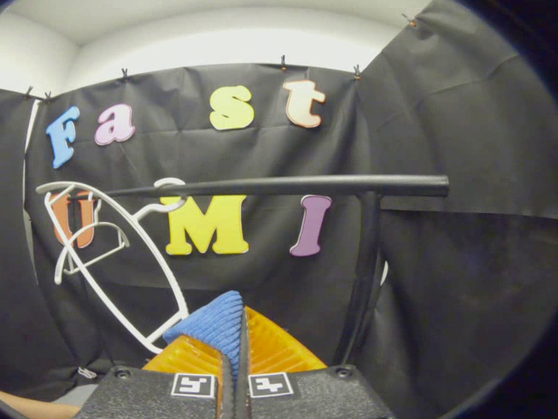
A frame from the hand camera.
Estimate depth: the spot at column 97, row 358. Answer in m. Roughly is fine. Its depth is about 0.70 m.
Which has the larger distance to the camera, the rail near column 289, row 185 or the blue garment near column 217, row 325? the rail
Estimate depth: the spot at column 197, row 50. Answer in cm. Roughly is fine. Somewhere near 90 cm.
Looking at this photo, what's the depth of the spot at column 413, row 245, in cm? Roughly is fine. Its depth is about 78 cm.
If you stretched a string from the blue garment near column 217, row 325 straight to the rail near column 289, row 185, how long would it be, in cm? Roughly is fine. Roughly 15 cm.
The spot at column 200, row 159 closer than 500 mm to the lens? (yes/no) no
